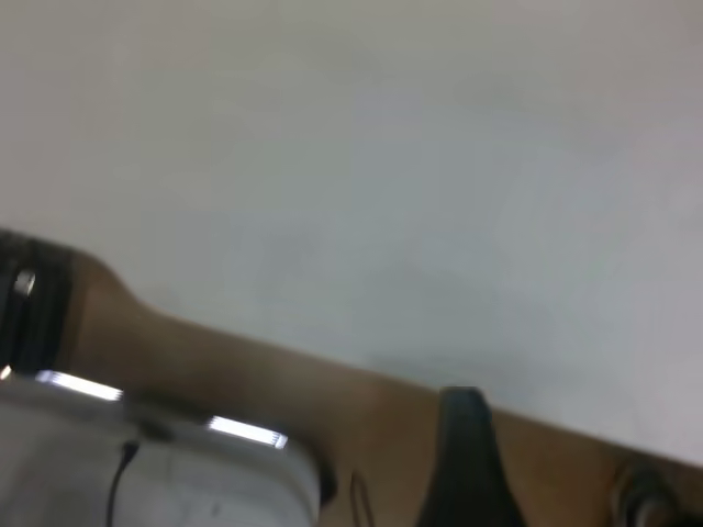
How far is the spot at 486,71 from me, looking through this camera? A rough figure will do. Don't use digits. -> four hundred twenty-seven millimetres
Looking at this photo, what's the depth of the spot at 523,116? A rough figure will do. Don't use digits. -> four hundred twenty-four millimetres
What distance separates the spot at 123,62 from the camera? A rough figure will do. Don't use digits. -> four hundred twenty-nine millimetres
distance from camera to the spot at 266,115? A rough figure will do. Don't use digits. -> four hundred twenty-five millimetres
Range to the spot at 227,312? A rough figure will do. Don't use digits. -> four hundred thirteen millimetres
